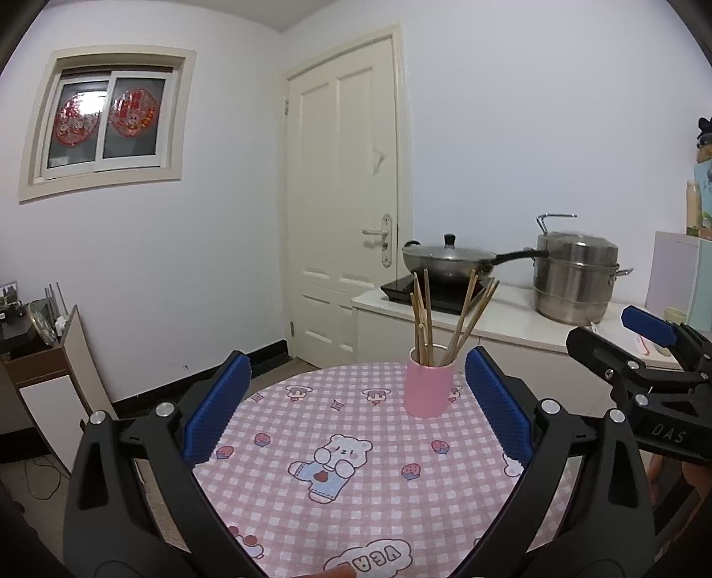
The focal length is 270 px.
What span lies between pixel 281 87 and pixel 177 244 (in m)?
1.26

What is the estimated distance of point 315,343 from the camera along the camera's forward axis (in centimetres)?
178.2

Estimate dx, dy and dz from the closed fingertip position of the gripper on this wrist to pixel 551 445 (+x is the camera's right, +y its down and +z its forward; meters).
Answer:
(0.054, 0.013, -0.079)

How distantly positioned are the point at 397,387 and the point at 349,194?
43.23 inches

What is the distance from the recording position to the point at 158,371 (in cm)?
122.7

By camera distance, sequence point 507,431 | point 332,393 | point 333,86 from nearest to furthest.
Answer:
point 507,431 < point 332,393 < point 333,86

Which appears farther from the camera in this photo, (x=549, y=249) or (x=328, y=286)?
(x=328, y=286)

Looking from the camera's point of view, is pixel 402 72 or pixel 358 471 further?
pixel 402 72

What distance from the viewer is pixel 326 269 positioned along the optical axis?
1596mm

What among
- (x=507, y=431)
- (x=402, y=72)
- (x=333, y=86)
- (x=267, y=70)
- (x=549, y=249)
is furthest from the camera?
(x=267, y=70)

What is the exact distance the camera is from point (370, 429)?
1.293 feet

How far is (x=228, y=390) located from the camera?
0.09 metres

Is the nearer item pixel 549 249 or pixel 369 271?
pixel 549 249

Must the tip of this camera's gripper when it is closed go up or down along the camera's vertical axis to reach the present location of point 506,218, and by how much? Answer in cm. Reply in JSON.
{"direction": "up", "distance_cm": 25.3}

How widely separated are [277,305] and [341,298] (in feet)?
1.96

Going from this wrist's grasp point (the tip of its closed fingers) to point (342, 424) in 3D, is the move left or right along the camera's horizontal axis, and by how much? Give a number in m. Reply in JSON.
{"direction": "left", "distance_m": 0.025}

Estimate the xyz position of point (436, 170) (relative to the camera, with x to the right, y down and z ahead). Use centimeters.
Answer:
(33.3, -44.4, 108.4)

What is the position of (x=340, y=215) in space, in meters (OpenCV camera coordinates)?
(-0.098, -0.316, 1.457)

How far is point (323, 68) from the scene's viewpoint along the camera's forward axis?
4.382 ft

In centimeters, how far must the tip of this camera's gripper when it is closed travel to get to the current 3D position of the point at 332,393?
41.6

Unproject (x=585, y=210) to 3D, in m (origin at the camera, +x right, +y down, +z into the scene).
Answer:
(0.837, -0.237, 0.739)

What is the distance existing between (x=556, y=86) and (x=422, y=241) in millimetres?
935

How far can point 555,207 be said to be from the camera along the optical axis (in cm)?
81.5

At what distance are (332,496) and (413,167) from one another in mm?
1199

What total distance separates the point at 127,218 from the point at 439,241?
1556 mm

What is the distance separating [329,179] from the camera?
1.46m

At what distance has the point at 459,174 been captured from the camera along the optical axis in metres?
1.03
